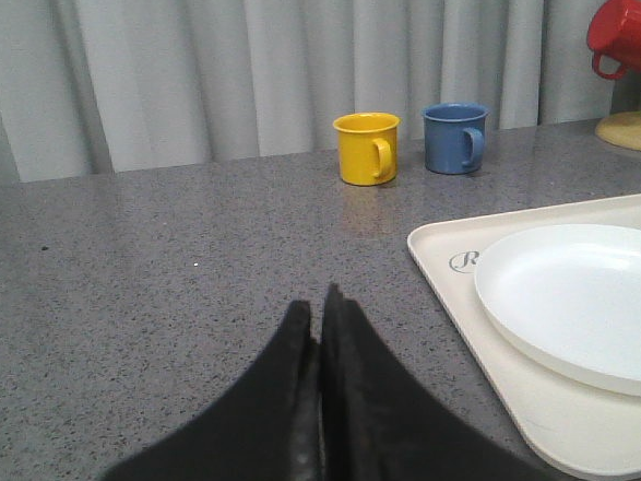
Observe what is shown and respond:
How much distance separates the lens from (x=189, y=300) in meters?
0.435

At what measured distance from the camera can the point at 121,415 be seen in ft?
1.084

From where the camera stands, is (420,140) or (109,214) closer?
(109,214)

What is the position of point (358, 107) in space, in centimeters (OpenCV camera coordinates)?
(5.3, -18.5, 73.9)

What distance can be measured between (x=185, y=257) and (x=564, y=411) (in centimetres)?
33.6

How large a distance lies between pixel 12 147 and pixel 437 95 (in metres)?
0.571

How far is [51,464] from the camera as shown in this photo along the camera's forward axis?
303mm

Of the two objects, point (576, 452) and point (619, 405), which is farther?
point (619, 405)

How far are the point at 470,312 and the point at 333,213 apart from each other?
21.3cm

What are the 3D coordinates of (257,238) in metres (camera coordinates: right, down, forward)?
(-0.062, -0.002, 0.522)

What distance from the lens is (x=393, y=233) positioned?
1.681 feet

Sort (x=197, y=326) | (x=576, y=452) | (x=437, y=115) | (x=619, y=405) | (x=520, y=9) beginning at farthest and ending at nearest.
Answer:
(x=520, y=9) > (x=437, y=115) > (x=197, y=326) > (x=619, y=405) > (x=576, y=452)

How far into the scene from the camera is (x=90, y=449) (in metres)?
0.310

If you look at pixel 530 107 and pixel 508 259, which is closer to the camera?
pixel 508 259

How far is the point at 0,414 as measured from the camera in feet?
1.117

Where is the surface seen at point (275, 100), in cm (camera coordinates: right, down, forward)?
(-6.0, -18.9, 71.3)

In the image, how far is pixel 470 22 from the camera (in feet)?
2.279

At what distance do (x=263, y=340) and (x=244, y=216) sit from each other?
0.712 ft

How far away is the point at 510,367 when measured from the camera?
13.28 inches

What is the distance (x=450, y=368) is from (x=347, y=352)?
0.878ft

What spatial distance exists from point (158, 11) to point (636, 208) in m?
0.570

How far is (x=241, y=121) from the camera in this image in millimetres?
733

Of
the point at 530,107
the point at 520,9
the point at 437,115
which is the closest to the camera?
the point at 437,115
